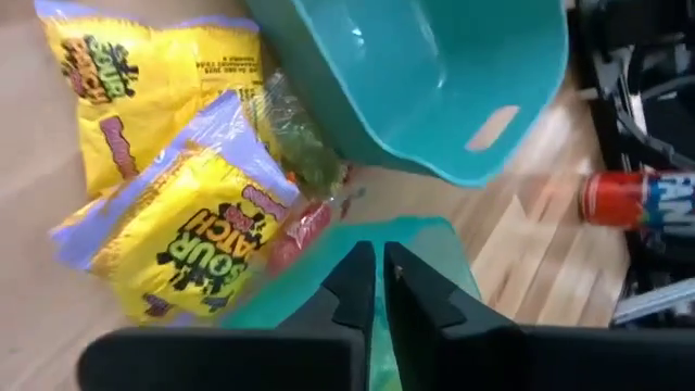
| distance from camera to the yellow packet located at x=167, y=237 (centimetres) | 12.4 |
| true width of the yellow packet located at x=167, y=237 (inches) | 2.8 |
